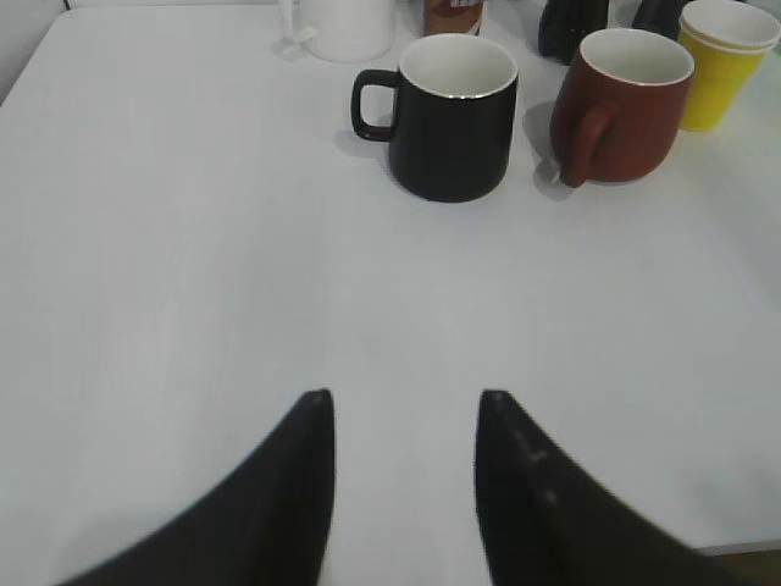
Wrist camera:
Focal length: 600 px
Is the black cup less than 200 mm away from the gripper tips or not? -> no
